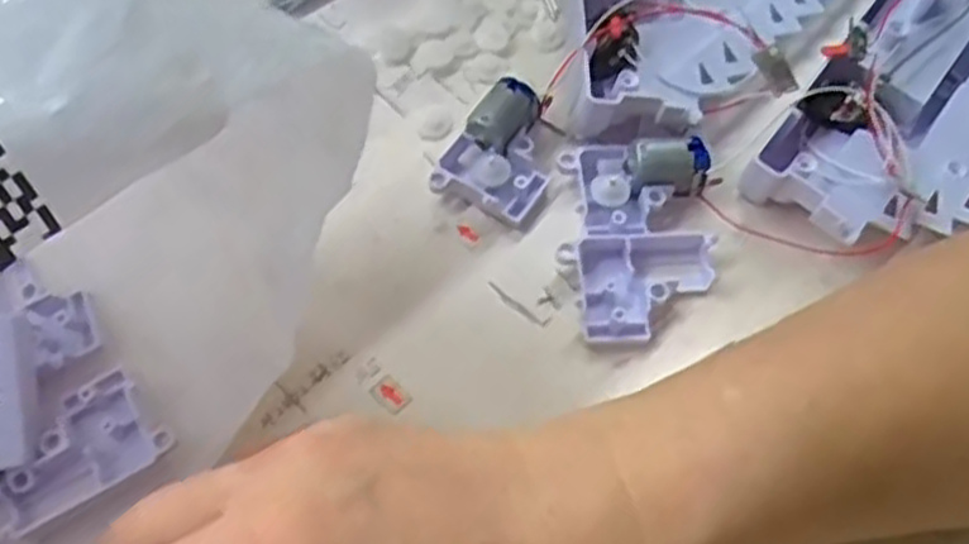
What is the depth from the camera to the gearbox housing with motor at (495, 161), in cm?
32.6
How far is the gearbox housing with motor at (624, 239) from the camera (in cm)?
31.1
